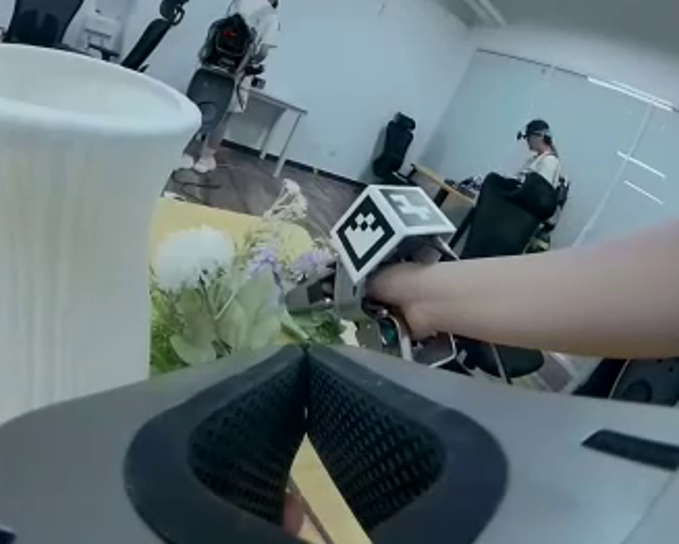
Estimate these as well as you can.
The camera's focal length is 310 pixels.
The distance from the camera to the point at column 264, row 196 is 2.68 meters.
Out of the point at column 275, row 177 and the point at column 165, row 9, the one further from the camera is the point at column 275, row 177.
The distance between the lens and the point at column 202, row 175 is 2.33 meters.
